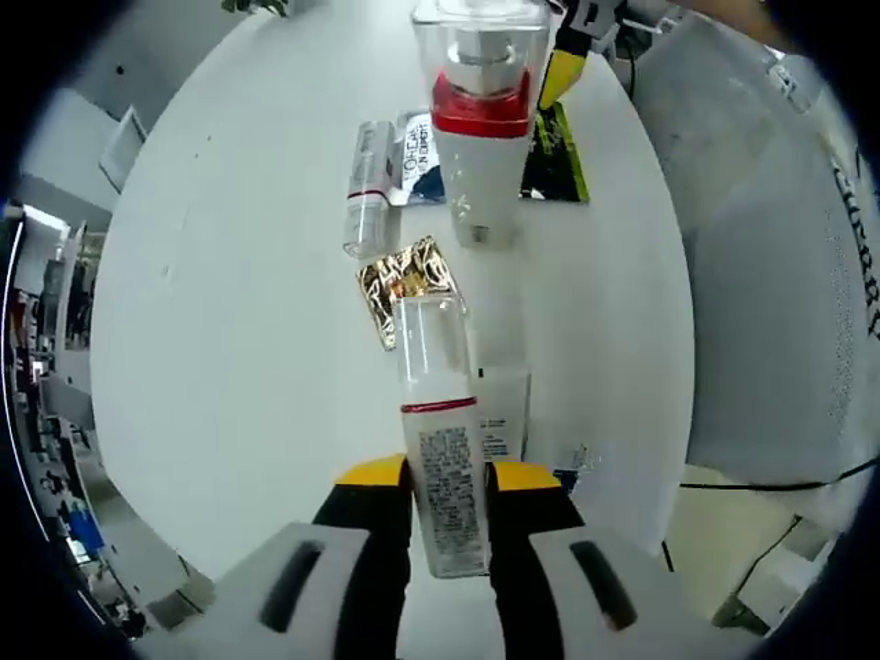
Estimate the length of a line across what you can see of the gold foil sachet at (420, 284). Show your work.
Physical size ≈ 6.4 cm
Edges: (371, 311), (449, 269)
Size in pixels = √((449 − 371)² + (311 − 269)²) = 89 px
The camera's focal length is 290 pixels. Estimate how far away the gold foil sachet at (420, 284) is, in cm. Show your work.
Depth = focal length × physical size ÷ size in pixels = 290 × 6.4 ÷ 89 = 20.9 cm
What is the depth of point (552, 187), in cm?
20.0
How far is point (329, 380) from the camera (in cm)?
20.9
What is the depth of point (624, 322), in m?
0.19
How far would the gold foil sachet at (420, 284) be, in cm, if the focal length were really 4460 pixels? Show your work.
Depth = focal length × physical size ÷ size in pixels = 4460 × 6.4 ÷ 89 = 320.7 cm
